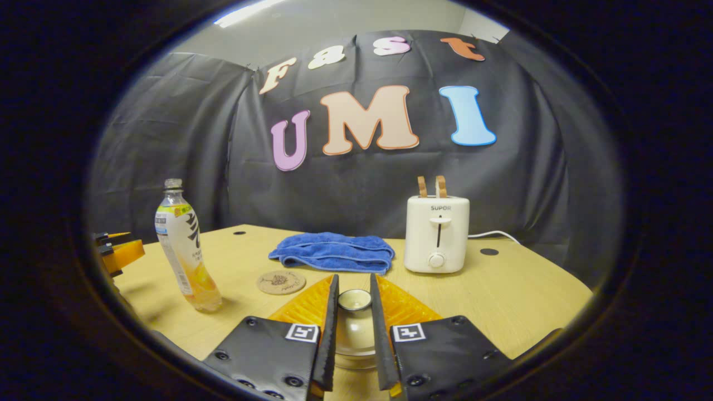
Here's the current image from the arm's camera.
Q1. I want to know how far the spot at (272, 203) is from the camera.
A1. That's 82.7cm.

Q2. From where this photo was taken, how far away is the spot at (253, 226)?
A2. 86.8cm.

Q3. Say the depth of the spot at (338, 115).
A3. The spot at (338, 115) sits about 69.0cm away.

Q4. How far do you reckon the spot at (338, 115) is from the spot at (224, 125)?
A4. Estimated: 84.8cm.

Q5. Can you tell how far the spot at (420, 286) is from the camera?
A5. 30.5cm.

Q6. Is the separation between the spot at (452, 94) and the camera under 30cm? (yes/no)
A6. no

